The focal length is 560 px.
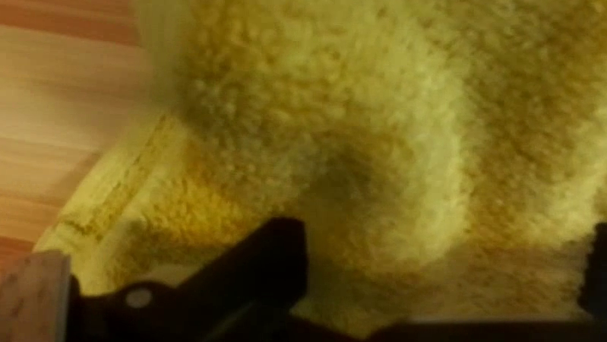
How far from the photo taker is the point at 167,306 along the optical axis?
10.2cm

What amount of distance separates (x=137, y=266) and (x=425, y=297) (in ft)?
0.236

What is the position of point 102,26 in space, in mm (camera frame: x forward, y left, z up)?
(132, 47, 34)

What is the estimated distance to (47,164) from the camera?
0.494 feet

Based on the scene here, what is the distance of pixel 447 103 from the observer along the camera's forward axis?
4.81 inches

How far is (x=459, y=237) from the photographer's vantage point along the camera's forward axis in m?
0.133

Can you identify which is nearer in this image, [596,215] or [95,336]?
[95,336]

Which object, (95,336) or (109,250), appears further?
(109,250)

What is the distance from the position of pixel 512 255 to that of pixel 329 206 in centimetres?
4.5

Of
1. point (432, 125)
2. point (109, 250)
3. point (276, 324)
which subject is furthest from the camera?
point (109, 250)

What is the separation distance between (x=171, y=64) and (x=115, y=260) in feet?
0.169

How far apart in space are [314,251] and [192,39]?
2.28 inches

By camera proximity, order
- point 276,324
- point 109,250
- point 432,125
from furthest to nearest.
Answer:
point 109,250 > point 432,125 > point 276,324

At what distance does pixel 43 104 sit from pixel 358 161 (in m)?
0.081

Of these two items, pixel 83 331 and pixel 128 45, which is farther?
pixel 128 45

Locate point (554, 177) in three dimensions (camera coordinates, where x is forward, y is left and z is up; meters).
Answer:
(0.120, -0.055, -0.001)

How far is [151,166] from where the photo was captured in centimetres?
13.9

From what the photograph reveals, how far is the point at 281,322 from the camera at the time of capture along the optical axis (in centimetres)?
9.3

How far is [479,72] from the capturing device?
0.121 meters

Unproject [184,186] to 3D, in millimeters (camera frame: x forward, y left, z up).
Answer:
(139, 29, -4)

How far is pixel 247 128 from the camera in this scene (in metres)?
0.128

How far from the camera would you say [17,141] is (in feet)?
0.485

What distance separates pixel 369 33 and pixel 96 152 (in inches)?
3.07
